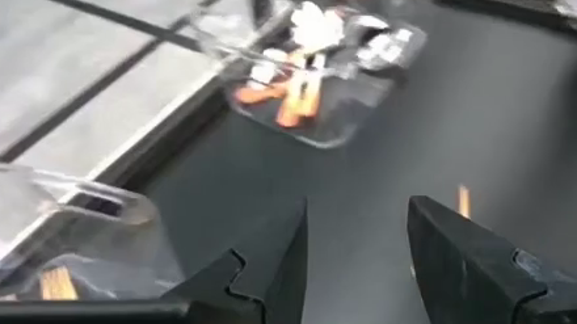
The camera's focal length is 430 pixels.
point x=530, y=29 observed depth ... 48 cm.
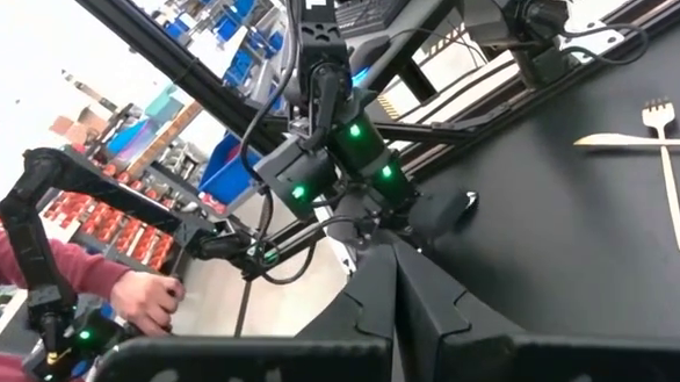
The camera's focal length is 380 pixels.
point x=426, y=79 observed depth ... 150 cm.
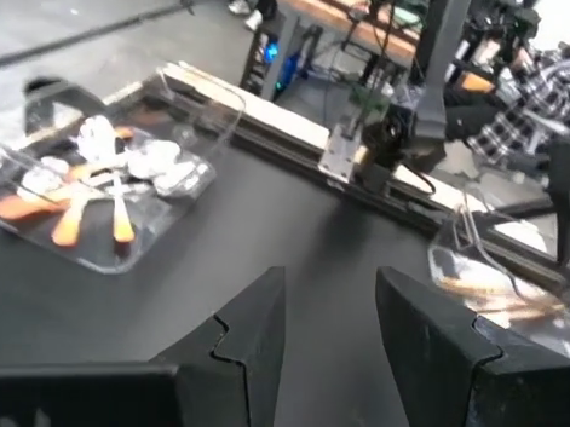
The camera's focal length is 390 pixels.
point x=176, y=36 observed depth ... 315 cm.
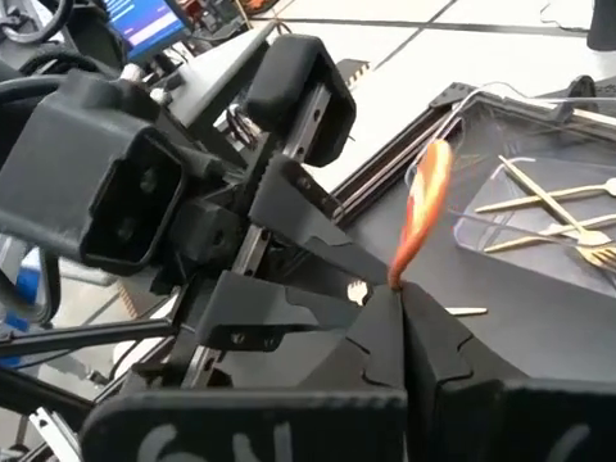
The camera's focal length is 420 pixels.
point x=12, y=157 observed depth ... 14 cm.
